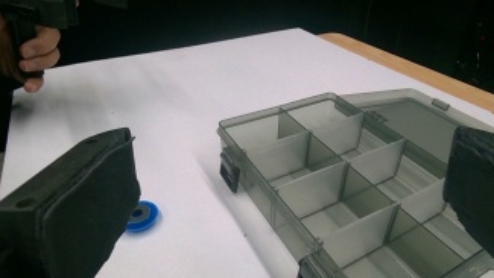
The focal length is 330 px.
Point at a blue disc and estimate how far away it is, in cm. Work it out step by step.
Position in the image: (146, 211)
Endpoints: (134, 231), (151, 203)
Size in the image = √((151 - 134)² + (231 - 203)²) = 33 px
True size ≈ 2.4 cm
Distance from the camera = focal length · true size / size in the image = 330 · 2.4 / 33 = 24.0 cm
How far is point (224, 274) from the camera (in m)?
0.21
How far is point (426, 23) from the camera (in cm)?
151.4
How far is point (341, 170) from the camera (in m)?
0.25
